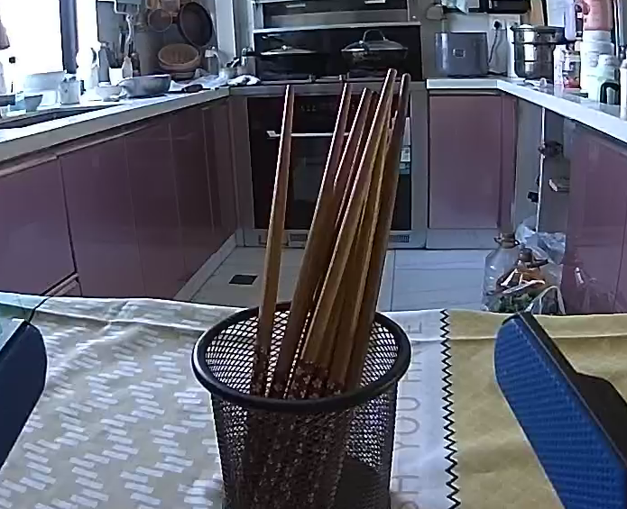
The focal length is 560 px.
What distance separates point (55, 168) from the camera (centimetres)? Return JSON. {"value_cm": 120.0}
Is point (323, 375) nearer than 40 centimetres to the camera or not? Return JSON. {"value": true}
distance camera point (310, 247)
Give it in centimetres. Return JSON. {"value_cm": 25.8}
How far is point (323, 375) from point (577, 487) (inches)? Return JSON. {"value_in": 6.3}
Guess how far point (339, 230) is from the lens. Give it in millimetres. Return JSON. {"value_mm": 250}
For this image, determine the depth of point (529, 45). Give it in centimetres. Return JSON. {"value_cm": 192.8}
